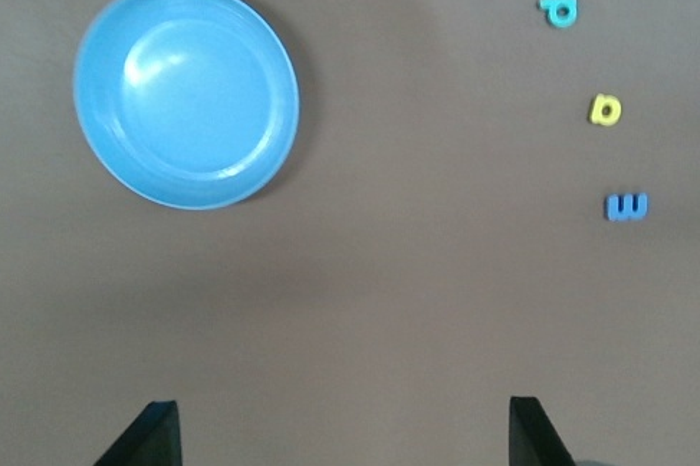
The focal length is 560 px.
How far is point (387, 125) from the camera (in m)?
0.51
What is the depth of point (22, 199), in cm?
53.9
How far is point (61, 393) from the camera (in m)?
0.59
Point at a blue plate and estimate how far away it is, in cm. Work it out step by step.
Position in the image: (184, 76)
Edges: (75, 95), (298, 95)
Apparent size = 298 - 75 = 223 px
Real size ≈ 19.7 cm
Distance from the camera = focal length · real size / apparent size = 560 · 19.7 / 223 = 49.5 cm
